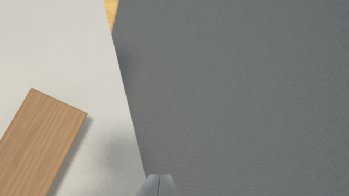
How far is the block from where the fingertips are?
The fingertips are 10.7 centimetres from the block.
